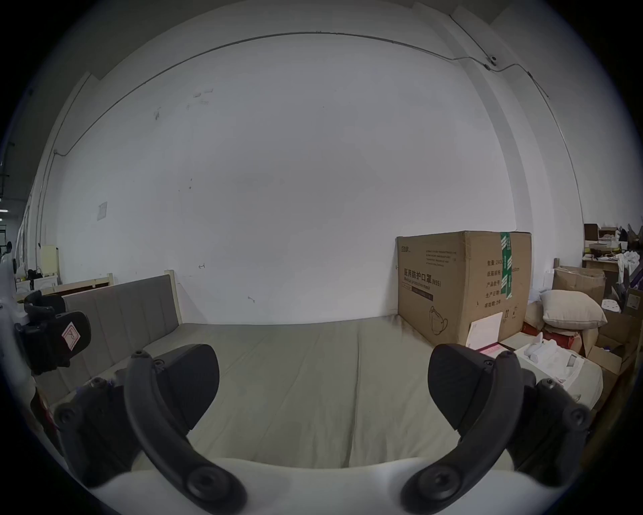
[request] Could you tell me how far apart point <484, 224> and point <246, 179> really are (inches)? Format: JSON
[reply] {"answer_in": 71.3}
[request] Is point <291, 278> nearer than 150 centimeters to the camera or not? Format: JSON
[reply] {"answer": true}
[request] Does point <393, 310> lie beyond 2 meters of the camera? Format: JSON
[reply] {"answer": false}
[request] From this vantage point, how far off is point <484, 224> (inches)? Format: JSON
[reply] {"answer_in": 45.6}
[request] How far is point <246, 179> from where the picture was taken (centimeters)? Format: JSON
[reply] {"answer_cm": 107.6}
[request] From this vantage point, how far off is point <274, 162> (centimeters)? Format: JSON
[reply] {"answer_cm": 107.7}
